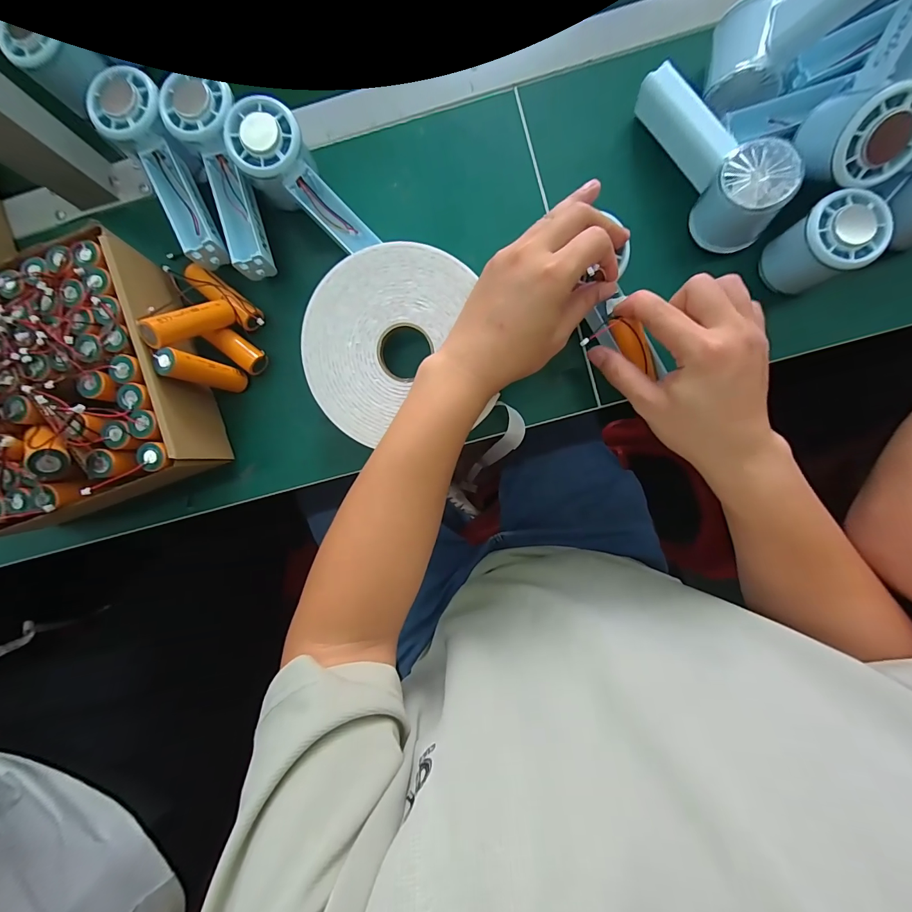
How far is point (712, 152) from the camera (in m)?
0.29
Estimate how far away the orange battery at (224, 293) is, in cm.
33.9
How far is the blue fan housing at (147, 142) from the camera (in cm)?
31.9
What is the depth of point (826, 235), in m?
0.29
